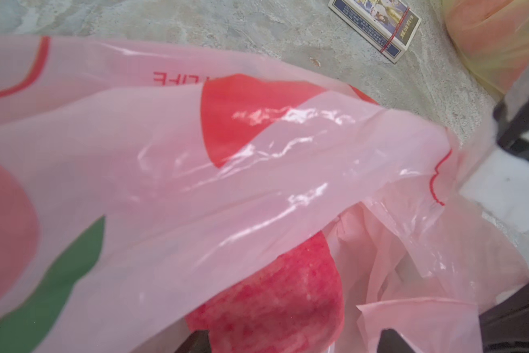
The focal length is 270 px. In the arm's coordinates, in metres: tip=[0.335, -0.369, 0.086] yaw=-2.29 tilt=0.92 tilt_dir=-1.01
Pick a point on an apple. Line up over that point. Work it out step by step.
Apple: pixel (277, 320)
Going straight down, the gripper lands at: (271, 328)
Error right in the image ≈ 0.002 m
Error up in the image ≈ 0.003 m
Image right, in the arm's axes = (cos(yaw), sin(yaw)) = (cos(-2.29), sin(-2.29)) = (-0.659, -0.752)
Image up, in the arm's axes = (-sin(yaw), cos(yaw)) = (0.752, -0.659)
Move = error right · image right + error up · image up = 0.002 · (-0.659, -0.752) + 0.003 · (0.752, -0.659) = (0.001, -0.003) m
Goal = tip + move = (0.335, -0.369) + (0.001, -0.003) = (0.336, -0.372) m
Distance to move = √(0.001² + (-0.003)²) = 0.003 m
Lined up before the move (within 0.02 m)? 0.003 < 0.02, so yes
